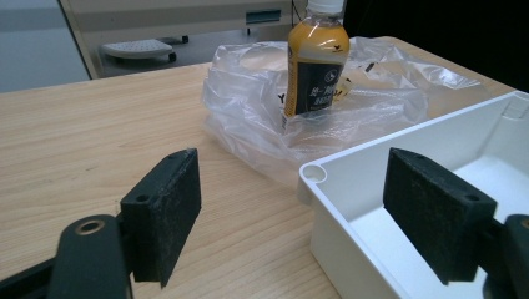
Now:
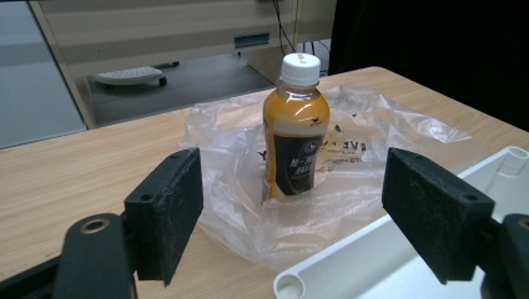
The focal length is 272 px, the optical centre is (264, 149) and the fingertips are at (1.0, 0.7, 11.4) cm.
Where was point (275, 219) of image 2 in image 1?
[298, 129]
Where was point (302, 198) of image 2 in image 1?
[323, 113]
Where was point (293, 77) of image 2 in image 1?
[318, 4]
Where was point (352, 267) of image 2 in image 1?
[366, 176]
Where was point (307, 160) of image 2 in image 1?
[326, 90]
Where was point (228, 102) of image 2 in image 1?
[252, 47]
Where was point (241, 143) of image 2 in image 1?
[264, 77]
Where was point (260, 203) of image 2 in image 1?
[281, 126]
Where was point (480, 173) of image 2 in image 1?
[486, 112]
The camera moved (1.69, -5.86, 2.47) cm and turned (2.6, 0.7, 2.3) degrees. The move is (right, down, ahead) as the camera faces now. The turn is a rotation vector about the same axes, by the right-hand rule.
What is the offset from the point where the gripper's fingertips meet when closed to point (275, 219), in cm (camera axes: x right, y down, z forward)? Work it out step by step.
Match in image 1: (298, 129)
Lens distortion: small
Corrected for the turn = (298, 129) rotated by (-2.6, -0.7, -2.3) degrees = (294, 140)
Shift in y = 140 - 219 = -79 px
Pixels from centre = 140 - 149 = -9 px
Depth = (focal length * move down - pixels from centre * move ahead) / shift = (272 * (-5.86) - (-9) * 2.47) / (-79) = (-1593.92 - (-22.23)) / (-79) = -1571.69 / (-79) = 19.9 cm
Right of the camera = (x - centre x) * depth / focal length = (275 - 264) * 19.9 / 272 = 0.8 cm
Down from the camera = (y - centre y) * depth / focal length = (219 - 149) * 19.9 / 272 = 5.1 cm
Offset = (right, down, depth) - fingertips = (0.8, 5.1, 19.9) - (1.0, 0.7, 11.4) = (-0.2, 4.4, 8.5) cm
If I closed now, would that point be between the fingertips? no
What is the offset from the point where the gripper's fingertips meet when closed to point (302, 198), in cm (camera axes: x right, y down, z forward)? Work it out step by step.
Match in image 1: (323, 113)
Lens distortion: small
Corrected for the turn = (323, 113) rotated by (-2.6, -0.7, -2.3) degrees = (318, 123)
Shift in y = 123 - 198 = -75 px
Pixels from centre = 123 - 149 = -26 px
Depth = (focal length * move down - pixels from centre * move ahead) / shift = (272 * (-5.86) - (-26) * 2.47) / (-75) = (-1593.92 - (-64.22)) / (-75) = -1529.7 / (-75) = 20.4 cm
Right of the camera = (x - centre x) * depth / focal length = (302 - 264) * 20.4 / 272 = 2.8 cm
Down from the camera = (y - centre y) * depth / focal length = (198 - 149) * 20.4 / 272 = 3.7 cm
Offset = (right, down, depth) - fingertips = (2.8, 3.7, 20.4) - (1.0, 0.7, 11.4) = (1.8, 3.0, 9.0) cm
If I closed now, would that point be between the fingertips? no
